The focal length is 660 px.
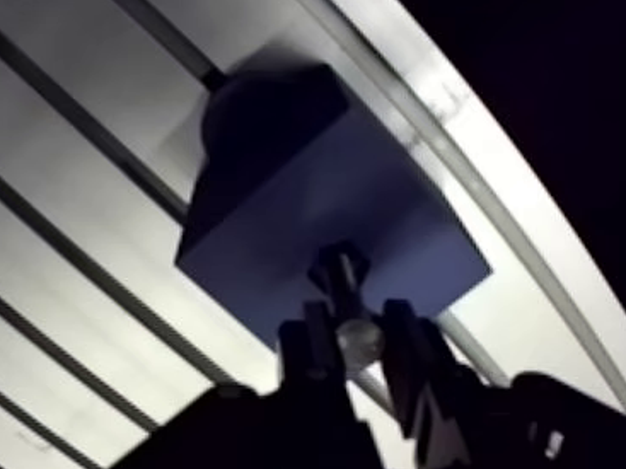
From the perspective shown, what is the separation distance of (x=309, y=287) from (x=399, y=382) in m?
0.062

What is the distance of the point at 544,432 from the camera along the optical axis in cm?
12.6

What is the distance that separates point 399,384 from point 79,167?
0.171 m

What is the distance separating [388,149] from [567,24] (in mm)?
867

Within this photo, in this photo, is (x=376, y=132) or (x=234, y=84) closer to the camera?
(x=376, y=132)

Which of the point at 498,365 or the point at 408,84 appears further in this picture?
the point at 498,365

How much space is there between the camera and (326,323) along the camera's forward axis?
0.534 feet

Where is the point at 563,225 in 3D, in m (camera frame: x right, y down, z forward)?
(0.115, -0.005, 0.286)

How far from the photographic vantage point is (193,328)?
11.65 inches

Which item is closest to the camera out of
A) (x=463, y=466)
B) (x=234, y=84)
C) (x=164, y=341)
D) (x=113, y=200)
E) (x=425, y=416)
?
(x=463, y=466)

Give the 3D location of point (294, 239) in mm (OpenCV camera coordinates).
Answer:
(-6, 2, 202)

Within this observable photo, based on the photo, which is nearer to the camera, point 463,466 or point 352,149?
point 463,466

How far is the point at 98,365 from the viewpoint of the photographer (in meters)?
0.302

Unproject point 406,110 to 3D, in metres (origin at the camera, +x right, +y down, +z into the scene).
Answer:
(0.039, -0.051, 0.263)

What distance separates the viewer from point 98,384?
1.029 feet

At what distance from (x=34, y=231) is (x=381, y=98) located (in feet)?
0.524

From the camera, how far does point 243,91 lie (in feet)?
0.795

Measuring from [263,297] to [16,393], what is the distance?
179 millimetres

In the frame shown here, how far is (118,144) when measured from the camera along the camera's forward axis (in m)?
0.263

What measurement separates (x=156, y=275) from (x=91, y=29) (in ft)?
0.363

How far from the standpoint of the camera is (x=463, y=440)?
10.9cm

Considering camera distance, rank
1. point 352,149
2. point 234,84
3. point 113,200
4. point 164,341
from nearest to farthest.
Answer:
point 352,149 < point 234,84 < point 113,200 < point 164,341

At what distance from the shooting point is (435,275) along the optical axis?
210mm
